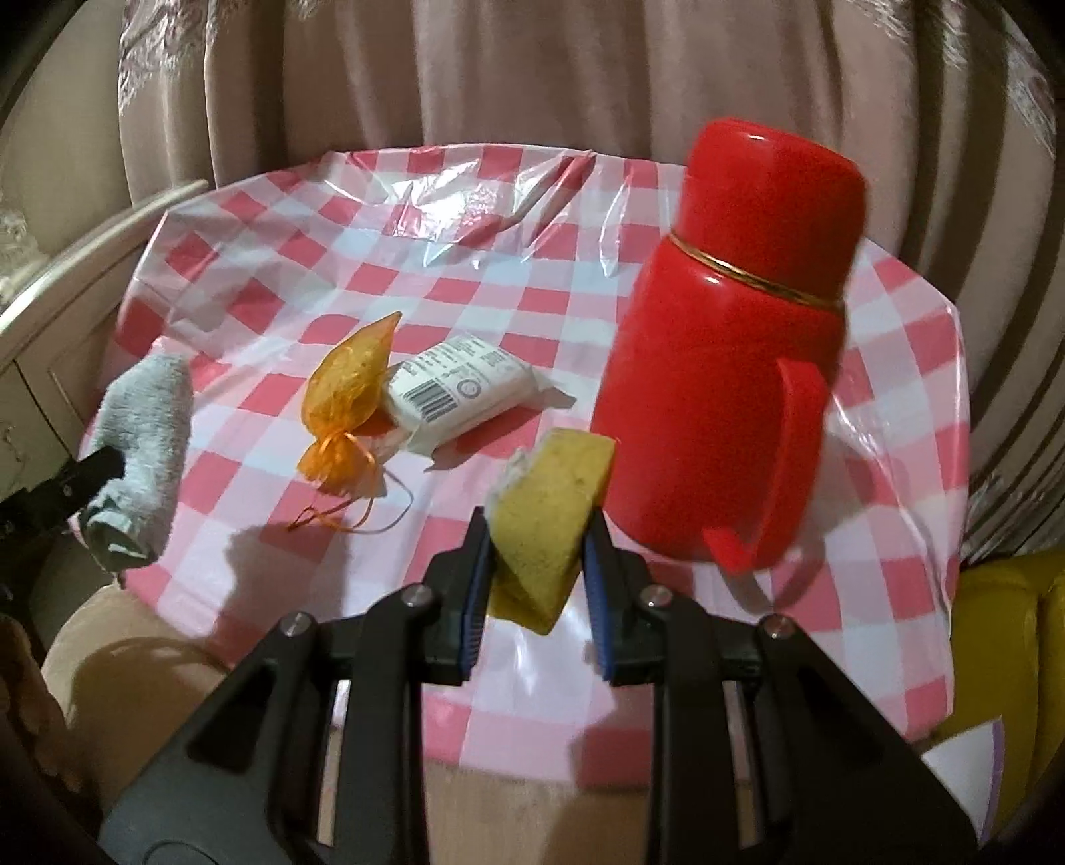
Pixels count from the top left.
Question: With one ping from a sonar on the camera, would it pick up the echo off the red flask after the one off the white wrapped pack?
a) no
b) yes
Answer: a)

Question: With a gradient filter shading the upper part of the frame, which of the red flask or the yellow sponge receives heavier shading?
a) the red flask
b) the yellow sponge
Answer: a)

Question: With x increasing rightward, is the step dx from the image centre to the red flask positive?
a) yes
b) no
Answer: a)

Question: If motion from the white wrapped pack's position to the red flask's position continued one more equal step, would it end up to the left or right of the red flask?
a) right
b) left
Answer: a)

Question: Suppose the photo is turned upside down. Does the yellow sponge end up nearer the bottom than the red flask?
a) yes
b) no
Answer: b)

